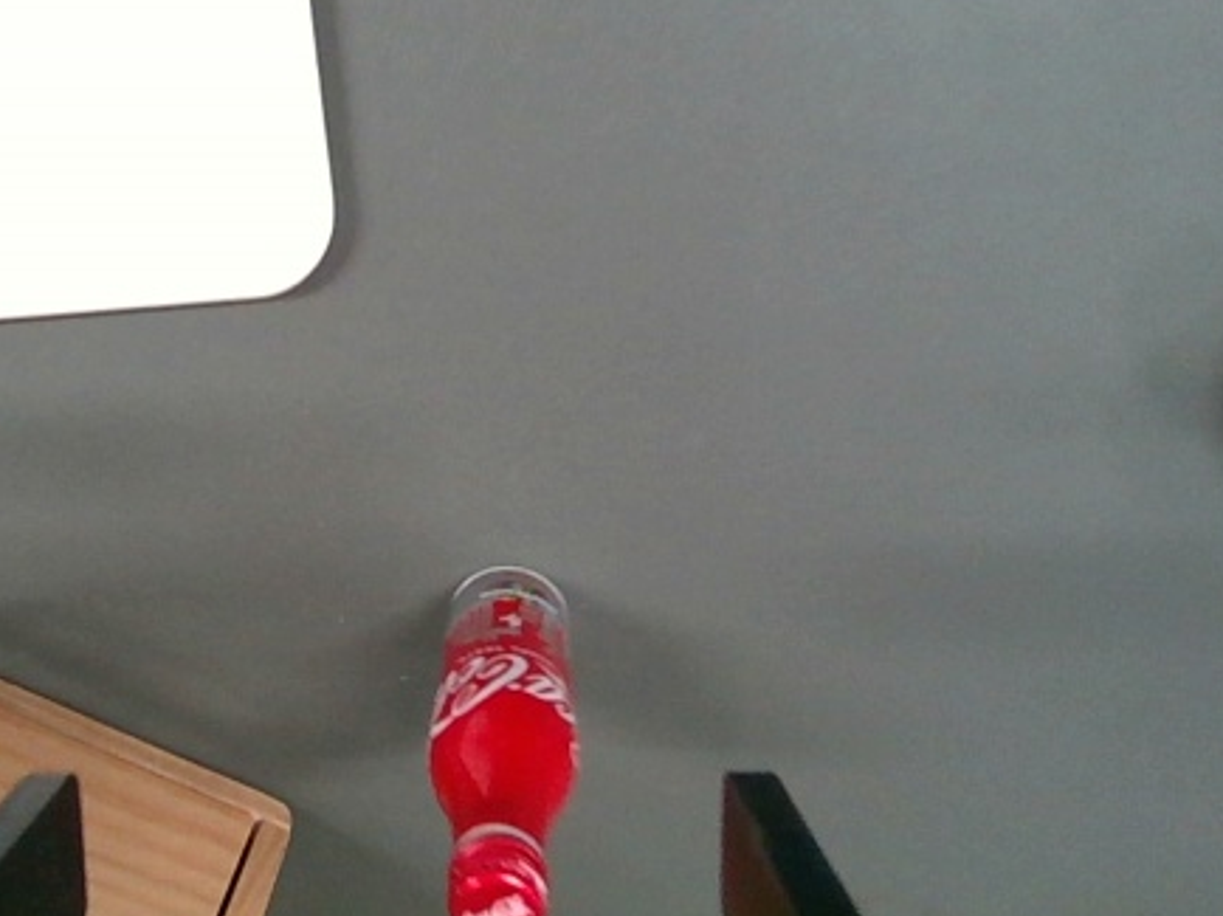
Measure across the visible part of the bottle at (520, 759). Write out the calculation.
Real size ≈ 5.0 cm
Endpoints: (429, 759), (579, 759)
Size in pixels = 579 − 429 = 150 px
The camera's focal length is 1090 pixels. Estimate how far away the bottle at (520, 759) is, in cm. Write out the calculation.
Distance from the camera = focal length × real size / size in pixels = 1090 × 5.0 / 150 = 36.3 cm
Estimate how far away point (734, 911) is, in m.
0.13
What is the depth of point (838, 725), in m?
0.49
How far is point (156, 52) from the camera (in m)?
0.42
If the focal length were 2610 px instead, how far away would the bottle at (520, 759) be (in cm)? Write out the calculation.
Distance from the camera = focal length × real size / size in pixels = 2610 × 5.0 / 150 = 87.0 cm
